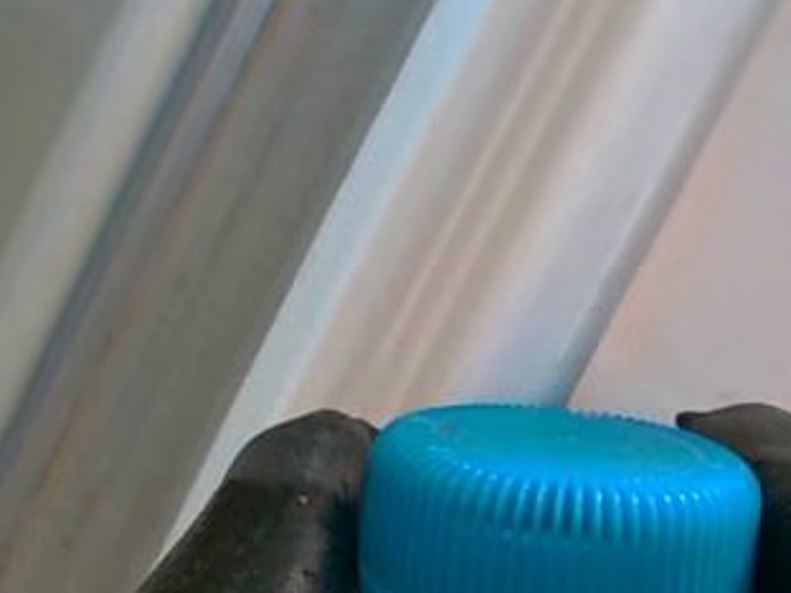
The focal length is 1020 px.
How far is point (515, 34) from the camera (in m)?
0.144
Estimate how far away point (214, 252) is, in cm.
18.0
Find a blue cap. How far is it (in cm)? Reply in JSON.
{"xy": [556, 558], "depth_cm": 6.7}
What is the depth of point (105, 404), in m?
0.189
